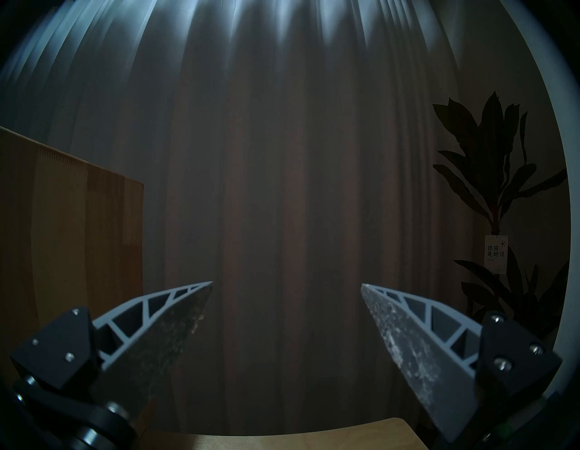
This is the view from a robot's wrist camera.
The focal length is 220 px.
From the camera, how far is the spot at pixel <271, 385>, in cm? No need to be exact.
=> about 80 cm
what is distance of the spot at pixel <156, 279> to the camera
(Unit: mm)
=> about 804 mm
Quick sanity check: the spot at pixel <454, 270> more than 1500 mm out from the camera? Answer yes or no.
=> no
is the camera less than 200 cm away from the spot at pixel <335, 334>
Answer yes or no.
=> yes
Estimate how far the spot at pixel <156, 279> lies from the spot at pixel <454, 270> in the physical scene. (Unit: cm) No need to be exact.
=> about 125 cm
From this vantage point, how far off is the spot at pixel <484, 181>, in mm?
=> about 659 mm
